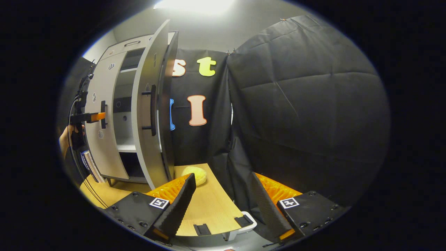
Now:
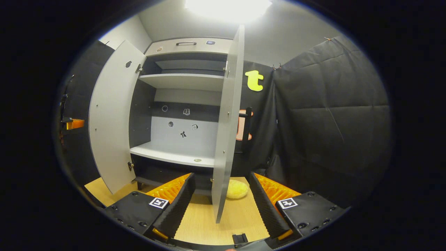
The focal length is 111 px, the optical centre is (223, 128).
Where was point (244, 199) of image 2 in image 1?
[205, 186]
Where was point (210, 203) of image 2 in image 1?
hidden
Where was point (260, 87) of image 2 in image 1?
[212, 72]
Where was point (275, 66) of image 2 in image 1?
[230, 51]
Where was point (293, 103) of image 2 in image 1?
[243, 83]
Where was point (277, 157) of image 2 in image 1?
[237, 139]
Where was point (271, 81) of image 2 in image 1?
[225, 65]
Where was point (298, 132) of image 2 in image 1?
[250, 111]
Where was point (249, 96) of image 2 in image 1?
[201, 82]
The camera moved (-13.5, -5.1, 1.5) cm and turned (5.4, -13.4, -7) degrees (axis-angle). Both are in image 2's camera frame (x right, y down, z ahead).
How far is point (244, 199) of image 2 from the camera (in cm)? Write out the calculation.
Match in image 1: (205, 186)
Lens distortion: too large to triangulate
Depth by eye ≈ 47.2 cm
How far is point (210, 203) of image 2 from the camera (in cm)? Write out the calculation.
Match in image 1: hidden, so can't triangulate
Depth by eye ≈ 42.3 cm
